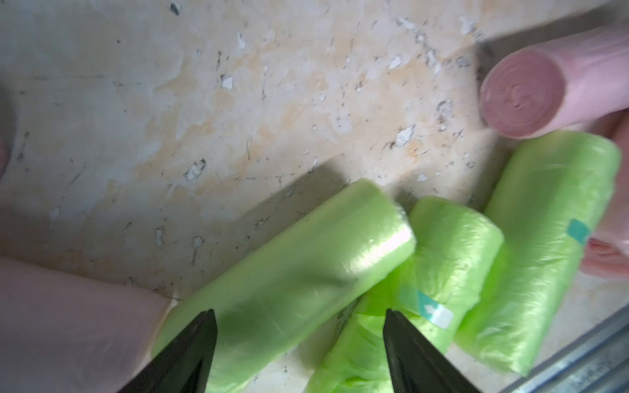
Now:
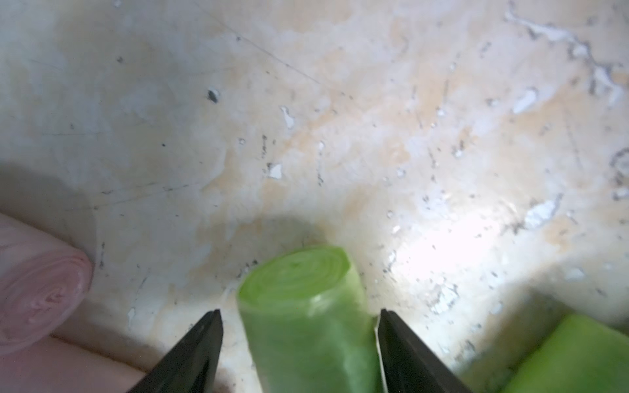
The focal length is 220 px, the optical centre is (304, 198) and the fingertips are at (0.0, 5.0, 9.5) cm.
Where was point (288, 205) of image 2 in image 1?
[236, 113]
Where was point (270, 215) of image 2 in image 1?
[219, 119]
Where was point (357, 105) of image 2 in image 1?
[294, 43]
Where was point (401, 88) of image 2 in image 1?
[324, 37]
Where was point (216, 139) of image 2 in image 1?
[175, 46]
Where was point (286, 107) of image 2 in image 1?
[240, 32]
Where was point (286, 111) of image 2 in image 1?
[239, 35]
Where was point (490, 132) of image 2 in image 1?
[376, 78]
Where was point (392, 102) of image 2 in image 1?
[317, 46]
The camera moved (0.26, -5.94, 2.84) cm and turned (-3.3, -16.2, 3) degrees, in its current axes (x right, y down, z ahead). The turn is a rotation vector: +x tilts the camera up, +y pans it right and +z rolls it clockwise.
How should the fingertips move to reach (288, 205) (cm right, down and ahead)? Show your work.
In image 1: (236, 113)
Lens distortion: small
Without the rotation = (236, 113) rotated by (3.3, 16.2, -3) degrees = (295, 105)
Shift in y = 105 - 205 = -100 px
Pixels from centre = 105 - 198 = -93 px
Depth = (focal length * move down - pixels from centre * move ahead) / shift = (220 * (-5.94) - (-93) * 2.84) / (-100) = (-1306.8 - (-264.12)) / (-100) = -1042.68 / (-100) = 10.4 cm
Right of the camera = (x - centre x) * depth / focal length = (288 - 304) * 10.4 / 220 = -0.8 cm
Down from the camera = (y - centre y) * depth / focal length = (205 - 198) * 10.4 / 220 = 0.3 cm
Offset = (right, down, depth) - fingertips = (-0.8, 0.3, 10.4) - (0.0, 5.0, 9.5) = (-0.8, -4.7, 0.9) cm
Would closing now pinch that exact spot? no
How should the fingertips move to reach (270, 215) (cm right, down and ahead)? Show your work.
In image 1: (219, 119)
Lens distortion: small
Without the rotation = (219, 119) rotated by (3.3, 16.2, -3) degrees = (280, 113)
Shift in y = 113 - 215 = -102 px
Pixels from centre = 113 - 198 = -85 px
Depth = (focal length * move down - pixels from centre * move ahead) / shift = (220 * (-5.94) - (-85) * 2.84) / (-102) = (-1306.8 - (-241.4)) / (-102) = -1065.4 / (-102) = 10.4 cm
Right of the camera = (x - centre x) * depth / focal length = (270 - 304) * 10.4 / 220 = -1.6 cm
Down from the camera = (y - centre y) * depth / focal length = (215 - 198) * 10.4 / 220 = 0.8 cm
Offset = (right, down, depth) - fingertips = (-1.6, 0.8, 10.4) - (0.0, 5.0, 9.5) = (-1.6, -4.2, 0.9) cm
Would closing now pinch that exact spot? no
